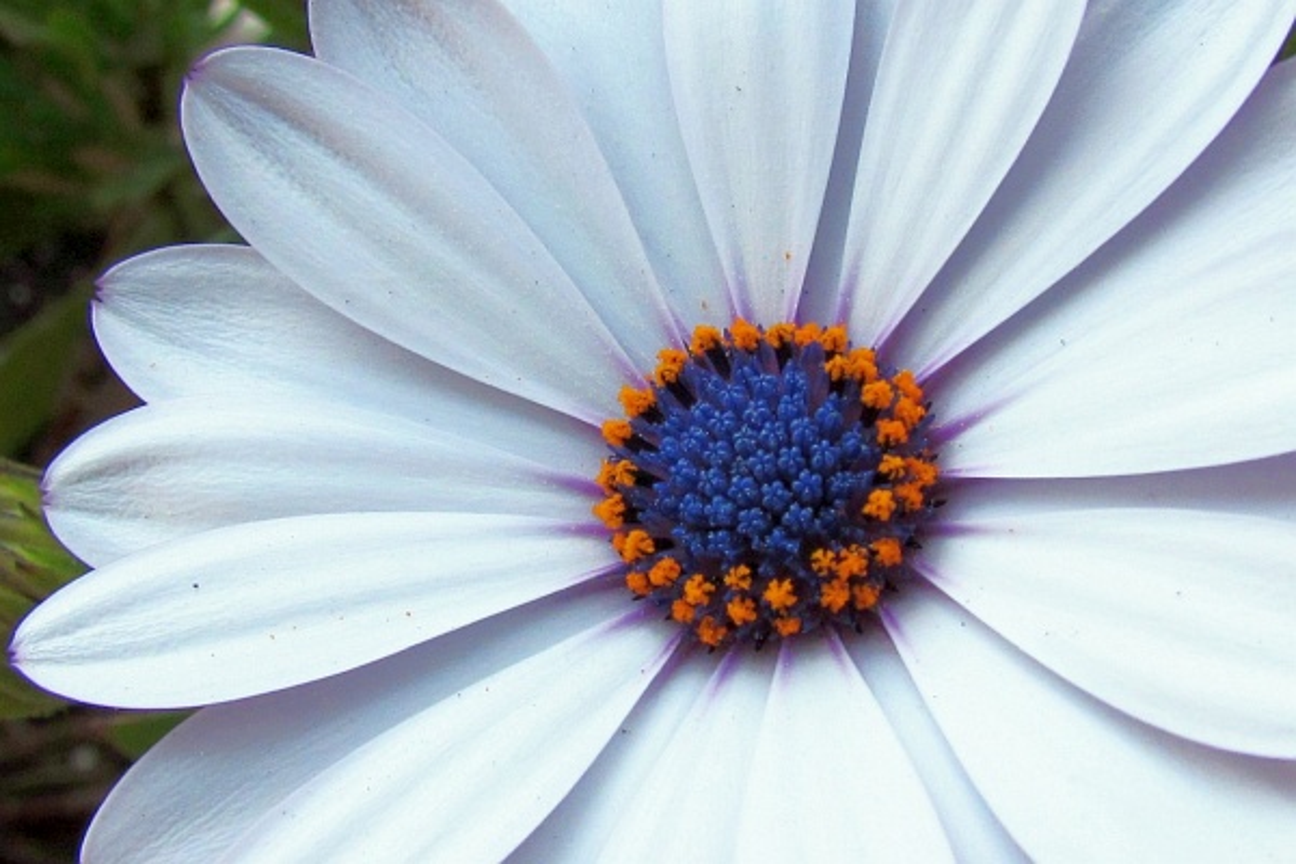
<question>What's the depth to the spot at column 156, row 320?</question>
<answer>11.5 centimetres</answer>
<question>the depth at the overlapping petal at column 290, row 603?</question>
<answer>11.1 centimetres</answer>
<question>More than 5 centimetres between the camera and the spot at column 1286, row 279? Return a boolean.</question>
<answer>true</answer>
